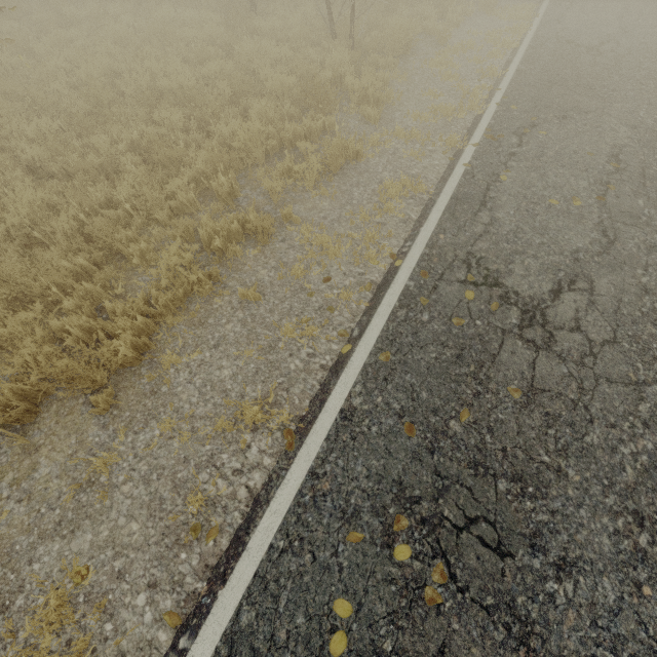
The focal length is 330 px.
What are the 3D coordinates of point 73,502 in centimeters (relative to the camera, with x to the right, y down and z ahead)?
(-243, 166, 313)

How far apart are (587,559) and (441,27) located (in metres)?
13.5

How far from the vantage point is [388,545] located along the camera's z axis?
110 inches

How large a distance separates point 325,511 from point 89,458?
7.60 feet

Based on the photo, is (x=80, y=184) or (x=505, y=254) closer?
(x=505, y=254)

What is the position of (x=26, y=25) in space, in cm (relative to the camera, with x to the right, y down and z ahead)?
(-875, -878, 951)

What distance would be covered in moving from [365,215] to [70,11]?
37.3 feet

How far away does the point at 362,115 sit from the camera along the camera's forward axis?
7227 millimetres

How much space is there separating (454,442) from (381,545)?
1167 mm

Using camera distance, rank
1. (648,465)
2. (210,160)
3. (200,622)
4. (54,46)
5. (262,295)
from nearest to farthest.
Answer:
(200,622), (648,465), (262,295), (210,160), (54,46)

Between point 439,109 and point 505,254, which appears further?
point 439,109

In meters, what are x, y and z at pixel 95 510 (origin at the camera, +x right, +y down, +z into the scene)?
(-2.19, 1.72, 3.09)

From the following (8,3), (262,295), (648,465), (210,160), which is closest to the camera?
(648,465)

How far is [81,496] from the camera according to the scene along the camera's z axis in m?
3.16

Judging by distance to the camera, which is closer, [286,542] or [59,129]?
[286,542]

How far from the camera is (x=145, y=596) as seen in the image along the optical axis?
275 centimetres

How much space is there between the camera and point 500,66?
28.5 ft

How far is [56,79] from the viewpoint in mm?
7371

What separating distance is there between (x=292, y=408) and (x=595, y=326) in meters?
3.78

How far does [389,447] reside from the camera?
3.26m

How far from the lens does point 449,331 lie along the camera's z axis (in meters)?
3.99

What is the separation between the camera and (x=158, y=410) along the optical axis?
3.62 meters

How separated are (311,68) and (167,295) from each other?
6.69 metres
